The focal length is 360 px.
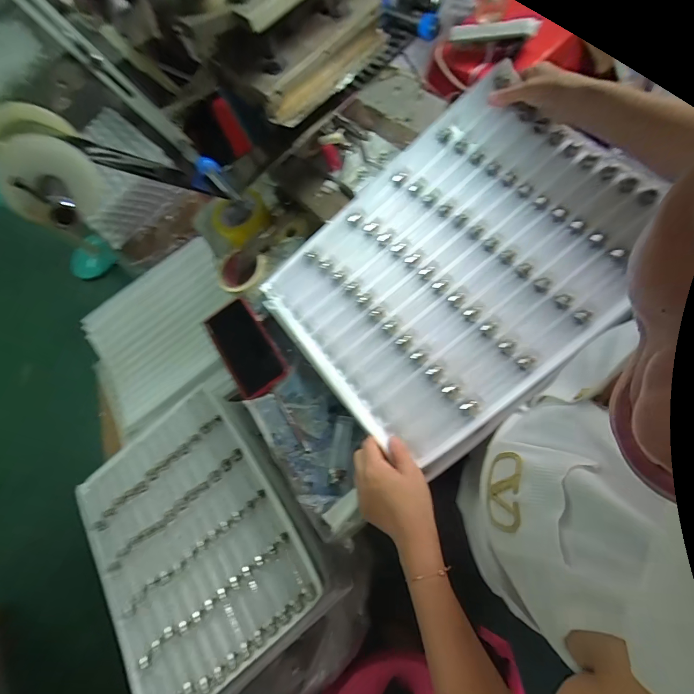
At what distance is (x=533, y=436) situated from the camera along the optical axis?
0.954 feet

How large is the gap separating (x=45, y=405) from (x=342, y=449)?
1.340m

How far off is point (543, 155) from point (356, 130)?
257 mm

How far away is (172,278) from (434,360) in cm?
83.4

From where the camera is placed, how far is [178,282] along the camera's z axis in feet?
3.257

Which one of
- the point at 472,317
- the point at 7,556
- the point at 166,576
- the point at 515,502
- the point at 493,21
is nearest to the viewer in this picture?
the point at 515,502

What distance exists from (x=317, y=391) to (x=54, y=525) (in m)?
1.315

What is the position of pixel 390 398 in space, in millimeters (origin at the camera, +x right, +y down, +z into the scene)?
(54, 64, 444)

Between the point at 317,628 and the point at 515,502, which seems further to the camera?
the point at 317,628

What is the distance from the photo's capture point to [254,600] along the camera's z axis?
22.89 inches

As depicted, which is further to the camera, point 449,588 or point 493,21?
point 493,21

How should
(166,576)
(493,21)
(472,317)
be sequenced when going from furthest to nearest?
(493,21)
(166,576)
(472,317)

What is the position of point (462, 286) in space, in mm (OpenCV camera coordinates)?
(148, -78, 462)

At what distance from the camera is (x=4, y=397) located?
4.050ft

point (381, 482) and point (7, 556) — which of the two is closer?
point (381, 482)

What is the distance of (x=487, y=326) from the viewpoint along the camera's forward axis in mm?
435

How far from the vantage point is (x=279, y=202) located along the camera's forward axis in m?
0.700

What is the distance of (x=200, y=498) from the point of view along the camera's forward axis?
0.673 m

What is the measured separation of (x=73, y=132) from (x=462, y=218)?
0.460 m

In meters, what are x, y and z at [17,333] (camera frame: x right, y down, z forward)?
(-1.115, -0.045, 1.225)

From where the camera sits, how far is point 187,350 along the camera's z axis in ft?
3.004

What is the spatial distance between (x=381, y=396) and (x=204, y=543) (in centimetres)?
45.4

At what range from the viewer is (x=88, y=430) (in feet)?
4.433
